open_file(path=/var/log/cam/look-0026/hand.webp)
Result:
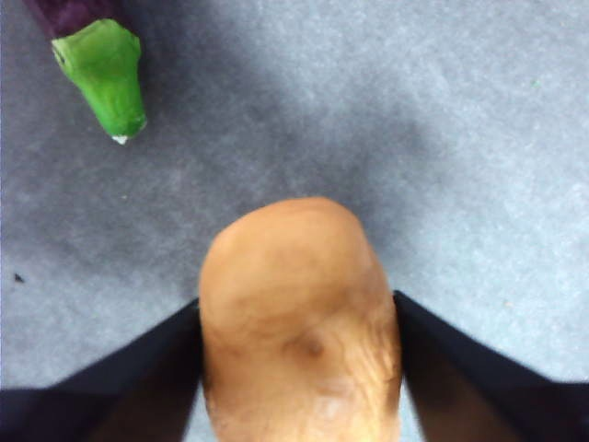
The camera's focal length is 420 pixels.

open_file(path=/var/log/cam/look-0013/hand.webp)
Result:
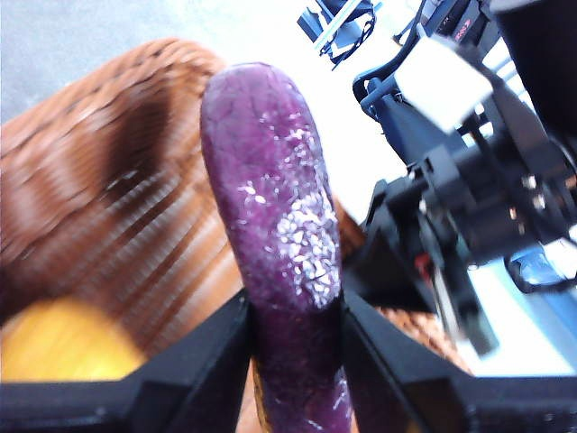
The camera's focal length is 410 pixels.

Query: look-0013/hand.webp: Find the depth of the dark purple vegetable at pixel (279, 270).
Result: Around 0.100 m.
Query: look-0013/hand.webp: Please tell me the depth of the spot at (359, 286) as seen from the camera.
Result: Around 0.225 m.
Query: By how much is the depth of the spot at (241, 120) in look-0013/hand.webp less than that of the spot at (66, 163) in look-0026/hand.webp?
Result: 0.044 m.
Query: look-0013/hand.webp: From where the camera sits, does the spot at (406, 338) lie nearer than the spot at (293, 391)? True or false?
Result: True.
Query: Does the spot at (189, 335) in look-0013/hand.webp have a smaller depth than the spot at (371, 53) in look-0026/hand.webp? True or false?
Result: True.
